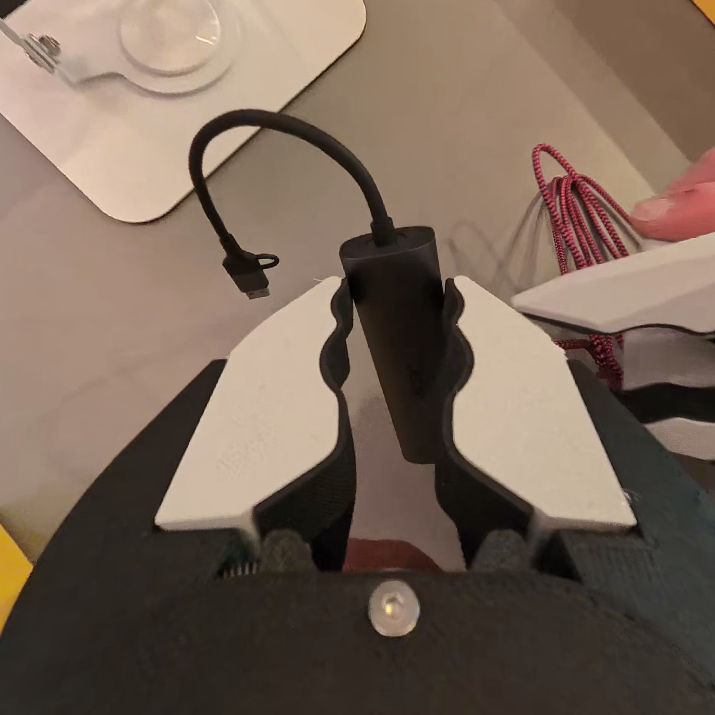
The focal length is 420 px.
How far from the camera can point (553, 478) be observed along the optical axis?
0.07 m

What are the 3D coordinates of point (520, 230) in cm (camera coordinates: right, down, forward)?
(11.1, -8.6, 26.5)

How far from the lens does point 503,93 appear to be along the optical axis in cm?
26.7

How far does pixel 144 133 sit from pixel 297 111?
0.325 ft

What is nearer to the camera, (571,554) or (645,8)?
(571,554)

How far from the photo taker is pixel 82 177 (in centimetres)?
27.3

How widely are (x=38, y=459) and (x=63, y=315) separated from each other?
85 millimetres

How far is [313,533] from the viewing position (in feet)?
0.26

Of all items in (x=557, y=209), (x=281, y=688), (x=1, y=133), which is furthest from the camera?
(x=1, y=133)

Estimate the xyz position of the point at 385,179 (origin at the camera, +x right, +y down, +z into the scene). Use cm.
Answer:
(2.0, -12.1, 27.0)

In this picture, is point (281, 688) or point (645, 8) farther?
point (645, 8)

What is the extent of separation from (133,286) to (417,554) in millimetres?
239

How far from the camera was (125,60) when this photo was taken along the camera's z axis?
270mm

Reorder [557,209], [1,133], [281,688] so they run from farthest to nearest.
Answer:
[1,133] > [557,209] > [281,688]

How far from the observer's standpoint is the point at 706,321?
101mm

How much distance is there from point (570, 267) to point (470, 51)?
0.17 meters

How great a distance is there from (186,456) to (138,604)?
0.02 meters

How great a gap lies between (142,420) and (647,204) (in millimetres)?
279

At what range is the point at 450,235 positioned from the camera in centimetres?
26.7

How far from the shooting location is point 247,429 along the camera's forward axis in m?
0.08

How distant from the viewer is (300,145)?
0.27 metres

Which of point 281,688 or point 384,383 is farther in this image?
point 384,383

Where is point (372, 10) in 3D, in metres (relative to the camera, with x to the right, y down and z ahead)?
(0.012, -0.246, 0.273)
